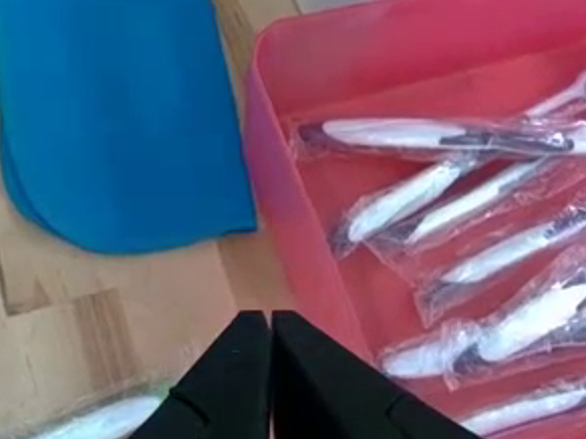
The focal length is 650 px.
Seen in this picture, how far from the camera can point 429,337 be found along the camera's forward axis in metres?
0.270

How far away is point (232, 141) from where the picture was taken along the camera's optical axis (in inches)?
11.20

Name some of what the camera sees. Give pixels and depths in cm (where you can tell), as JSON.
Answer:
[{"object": "pink bin", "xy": [284, 117]}, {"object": "teal lid", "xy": [101, 97], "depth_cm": 27.6}, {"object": "toothbrushes", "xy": [542, 240], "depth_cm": 29.4}]

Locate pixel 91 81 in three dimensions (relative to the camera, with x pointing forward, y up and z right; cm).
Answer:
(27.8, 6.0, -8.7)

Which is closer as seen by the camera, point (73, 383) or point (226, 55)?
point (73, 383)

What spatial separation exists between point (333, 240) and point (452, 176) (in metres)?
0.061

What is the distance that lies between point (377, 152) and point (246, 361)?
21.9 cm

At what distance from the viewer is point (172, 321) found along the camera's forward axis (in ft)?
0.842

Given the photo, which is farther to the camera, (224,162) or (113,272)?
(224,162)

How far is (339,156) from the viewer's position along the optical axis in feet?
0.965

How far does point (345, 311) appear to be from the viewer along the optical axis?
222 millimetres

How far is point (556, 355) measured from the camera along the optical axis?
27.9 cm

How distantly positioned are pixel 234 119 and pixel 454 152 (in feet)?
0.317

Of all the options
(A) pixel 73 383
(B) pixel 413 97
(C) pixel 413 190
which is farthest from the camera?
(B) pixel 413 97

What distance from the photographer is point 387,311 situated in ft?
0.900

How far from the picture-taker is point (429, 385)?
263 millimetres

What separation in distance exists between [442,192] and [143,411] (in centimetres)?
15.5

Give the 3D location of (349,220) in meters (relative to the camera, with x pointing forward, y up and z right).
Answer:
(0.279, -0.001, 0.023)
